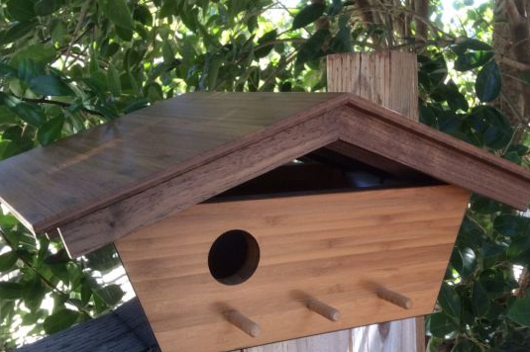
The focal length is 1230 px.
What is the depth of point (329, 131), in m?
0.889
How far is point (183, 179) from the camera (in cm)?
83.9
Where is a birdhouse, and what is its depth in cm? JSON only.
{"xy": [262, 212], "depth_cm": 92.2}
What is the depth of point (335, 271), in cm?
97.0
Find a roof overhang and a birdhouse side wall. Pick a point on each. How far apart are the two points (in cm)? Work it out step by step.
Roof overhang: pixel (222, 160), depth ≈ 85.2 cm
Birdhouse side wall: pixel (291, 265), depth ≈ 94.7 cm
Difference across the image ≈ 9.3 cm
Depth difference = 94.7 − 85.2 = 9.5 cm
Distance = √(difference across the image² + depth difference²) = √(9.3² + 9.5²) = 13.3 cm
